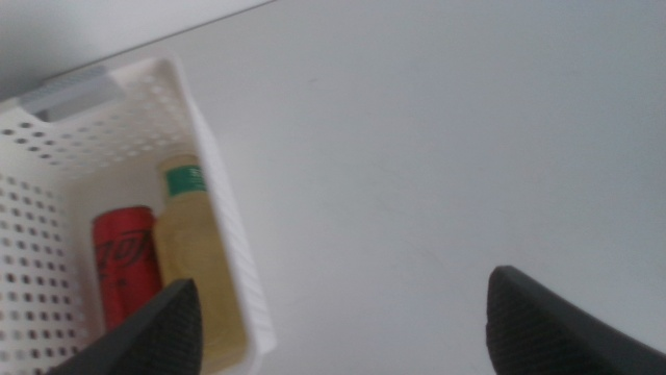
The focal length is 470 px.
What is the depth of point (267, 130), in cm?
51.2
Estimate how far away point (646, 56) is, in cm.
49.4
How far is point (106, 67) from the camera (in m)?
0.38
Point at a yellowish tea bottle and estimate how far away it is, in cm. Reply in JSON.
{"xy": [193, 259], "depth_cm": 37.7}
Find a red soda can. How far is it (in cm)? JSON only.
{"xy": [128, 265], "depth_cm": 39.1}
